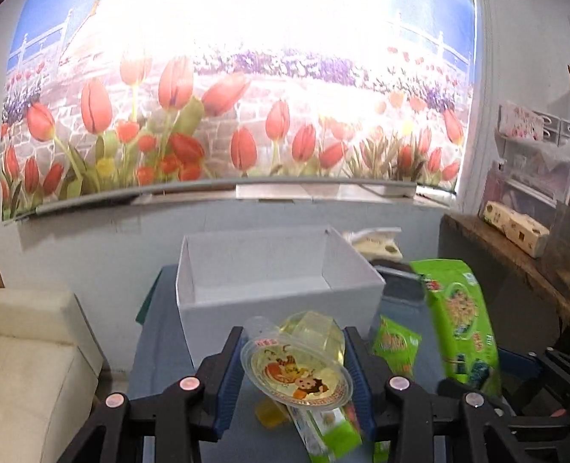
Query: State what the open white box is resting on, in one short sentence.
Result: The white box is on the blue-grey table.
Query: How far away from the viewer does the cluttered wooden shelf at pixel (514, 254) sit?
Result: about 0.529 m
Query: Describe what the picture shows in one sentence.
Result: Black robot grippers hold a clear, yellowish container with a cartoon picture and a green packet near an open white box on a table, with a tulip-patterned window covering behind.
Query: How far is the cluttered wooden shelf at pixel (514, 254) away from pixel (460, 352)?
Result: about 0.661 m
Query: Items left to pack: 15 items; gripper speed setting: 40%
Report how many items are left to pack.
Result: 15 items
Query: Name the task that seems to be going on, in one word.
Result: Packing
